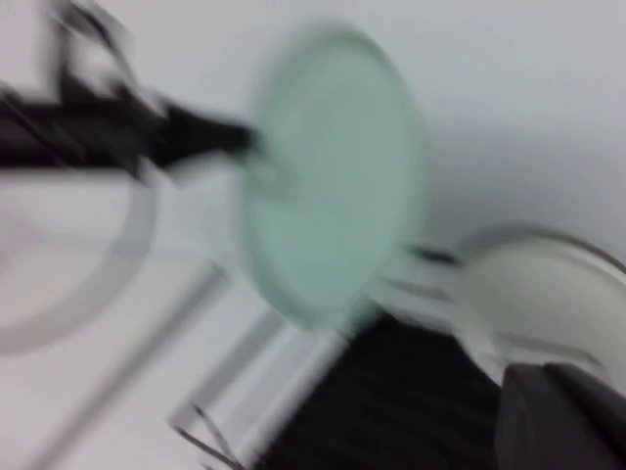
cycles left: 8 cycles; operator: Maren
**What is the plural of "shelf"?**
Shelves

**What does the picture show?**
A blurry view of a pale green, plate-like disc by the tip of a black device, with a cream round item and a black area nearby.

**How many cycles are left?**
8 cycles

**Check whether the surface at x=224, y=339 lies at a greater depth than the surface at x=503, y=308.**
yes

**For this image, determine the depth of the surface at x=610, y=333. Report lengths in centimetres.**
Looks like 45 cm.

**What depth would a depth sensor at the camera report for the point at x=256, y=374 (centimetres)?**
About 64 cm.

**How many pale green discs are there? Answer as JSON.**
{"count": 1}

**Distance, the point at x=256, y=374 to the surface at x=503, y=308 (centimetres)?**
Straight line: 27 cm.

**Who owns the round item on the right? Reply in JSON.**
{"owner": null, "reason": "can't tell from the photo"}

